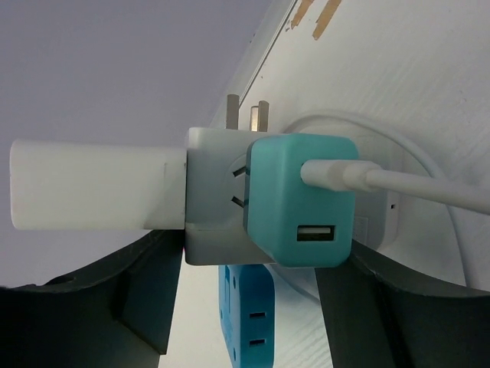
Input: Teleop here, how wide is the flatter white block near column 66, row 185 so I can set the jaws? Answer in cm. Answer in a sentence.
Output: In reality, the flatter white block near column 66, row 185 is 2.8 centimetres wide.
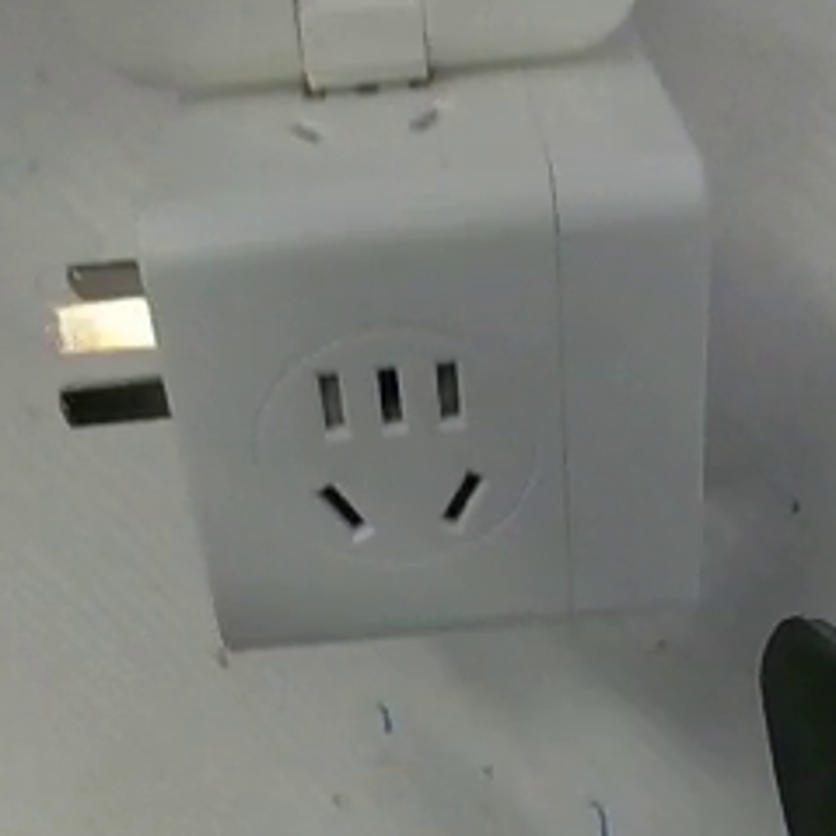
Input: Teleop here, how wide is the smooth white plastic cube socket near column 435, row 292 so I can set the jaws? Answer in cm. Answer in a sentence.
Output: In reality, the smooth white plastic cube socket near column 435, row 292 is 5.5 centimetres wide.
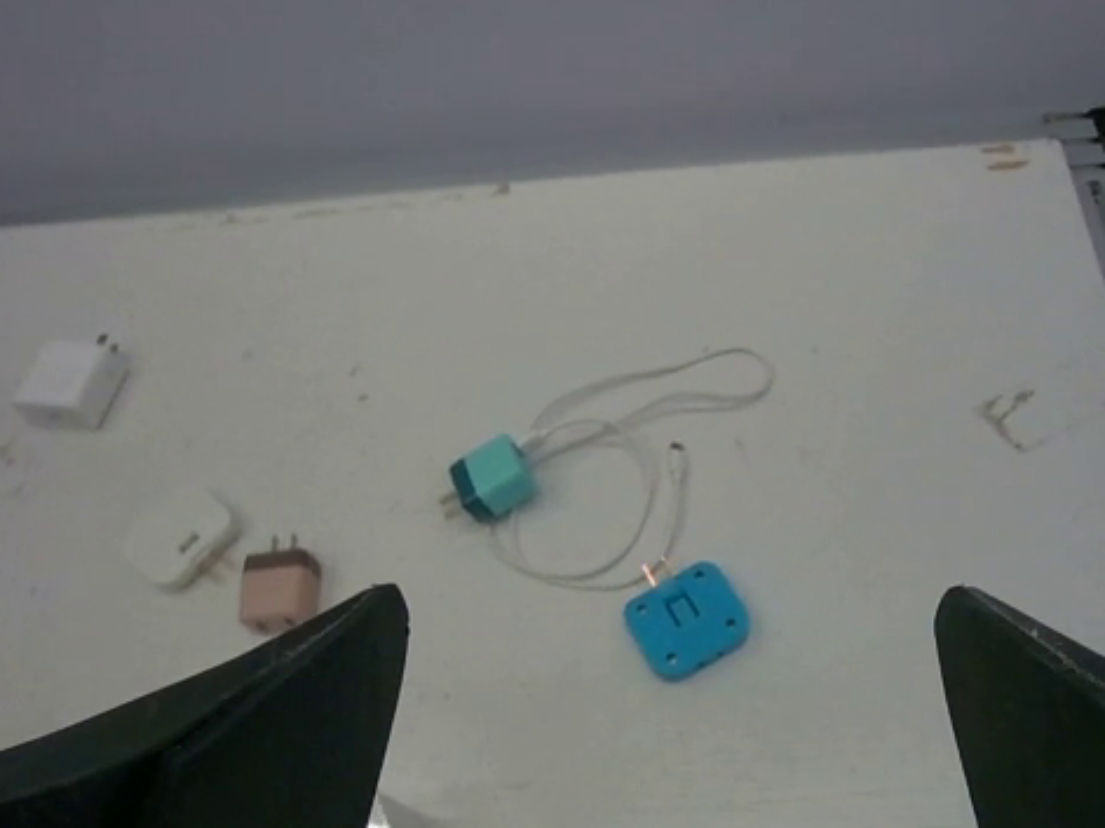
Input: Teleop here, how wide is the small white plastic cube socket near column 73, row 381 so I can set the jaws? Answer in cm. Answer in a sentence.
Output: In reality, the small white plastic cube socket near column 73, row 381 is 5.9 centimetres wide.
